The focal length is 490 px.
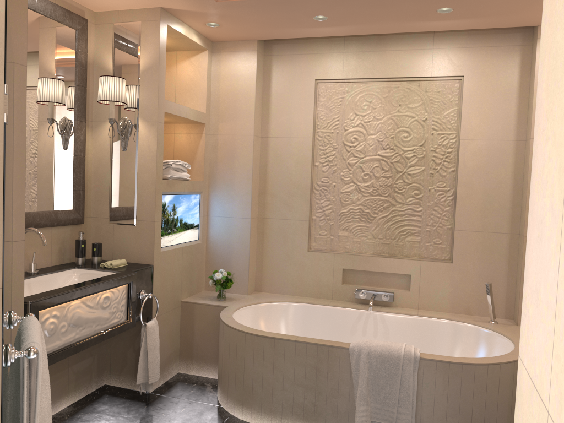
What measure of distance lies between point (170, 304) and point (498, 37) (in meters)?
2.92

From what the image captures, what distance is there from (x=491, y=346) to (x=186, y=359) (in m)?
2.09

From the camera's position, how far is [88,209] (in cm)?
328

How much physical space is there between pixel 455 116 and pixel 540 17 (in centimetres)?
79

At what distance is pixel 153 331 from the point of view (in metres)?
3.04

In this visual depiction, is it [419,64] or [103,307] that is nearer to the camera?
[103,307]

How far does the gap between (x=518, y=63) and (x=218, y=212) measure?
7.87 ft

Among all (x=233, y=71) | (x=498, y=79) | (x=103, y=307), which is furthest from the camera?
(x=233, y=71)

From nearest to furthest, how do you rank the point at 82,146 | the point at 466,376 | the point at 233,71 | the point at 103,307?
the point at 466,376 → the point at 103,307 → the point at 82,146 → the point at 233,71

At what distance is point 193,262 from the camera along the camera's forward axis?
3702 millimetres

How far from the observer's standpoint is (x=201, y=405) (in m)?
3.07

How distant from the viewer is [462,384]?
8.24ft

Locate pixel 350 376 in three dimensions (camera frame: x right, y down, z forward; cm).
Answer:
(37, 90, 267)

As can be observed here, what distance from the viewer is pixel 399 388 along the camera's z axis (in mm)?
2542

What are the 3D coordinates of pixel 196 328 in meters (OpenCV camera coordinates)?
(-0.61, 0.85, 3.53)

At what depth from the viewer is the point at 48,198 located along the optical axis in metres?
2.91

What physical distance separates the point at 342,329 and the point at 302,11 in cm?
218

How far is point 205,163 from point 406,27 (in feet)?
5.75

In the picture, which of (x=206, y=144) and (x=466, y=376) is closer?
(x=466, y=376)

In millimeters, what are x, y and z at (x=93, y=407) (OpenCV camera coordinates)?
(-1151, 1198, 2989)

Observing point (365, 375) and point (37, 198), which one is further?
point (37, 198)

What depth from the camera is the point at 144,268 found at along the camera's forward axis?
10.1ft

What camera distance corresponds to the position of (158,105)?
3124 millimetres
